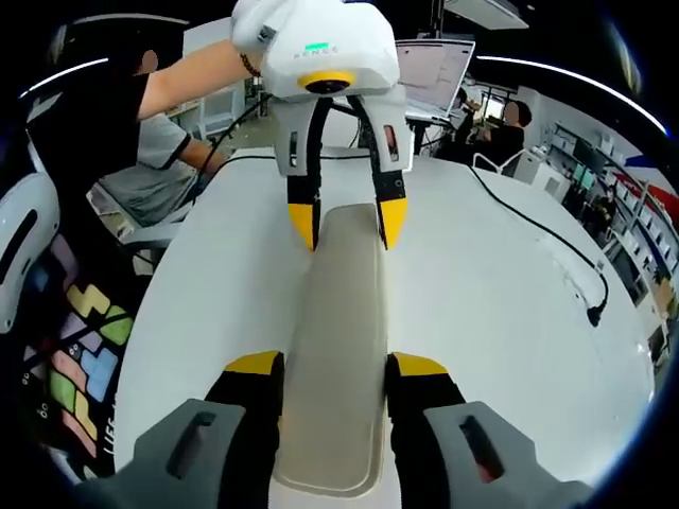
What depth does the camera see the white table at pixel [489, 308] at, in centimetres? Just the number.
18.3
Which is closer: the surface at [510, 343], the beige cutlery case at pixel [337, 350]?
beige cutlery case at pixel [337, 350]
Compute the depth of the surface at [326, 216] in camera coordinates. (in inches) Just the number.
8.4
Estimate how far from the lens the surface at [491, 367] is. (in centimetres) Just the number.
13.7
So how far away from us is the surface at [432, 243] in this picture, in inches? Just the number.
9.8
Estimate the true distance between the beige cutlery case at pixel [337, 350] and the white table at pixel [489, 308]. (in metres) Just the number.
0.171
